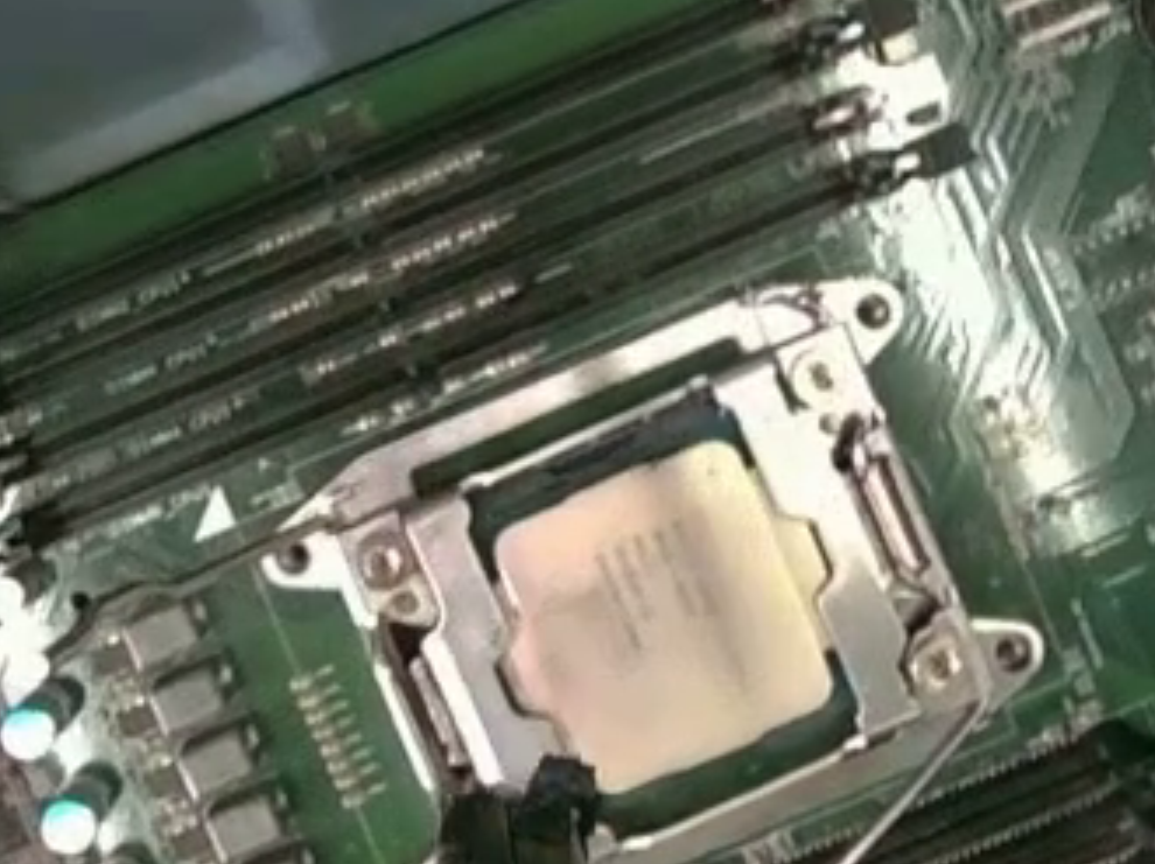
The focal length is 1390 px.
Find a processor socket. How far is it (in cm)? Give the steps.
Pixel: (656, 568)
Edge pixels: (396, 714), (912, 496)
Size in pixels = √((912 − 396)² + (714 − 496)²) = 560 px
True size ≈ 8.2 cm
Distance from the camera = focal length × true size ÷ size in pixels = 1390 × 8.2 ÷ 560 = 20.4 cm
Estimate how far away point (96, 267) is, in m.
0.207
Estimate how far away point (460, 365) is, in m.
0.206
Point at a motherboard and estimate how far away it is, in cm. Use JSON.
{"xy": [922, 341], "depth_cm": 21.0}
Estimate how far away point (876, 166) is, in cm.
20.2
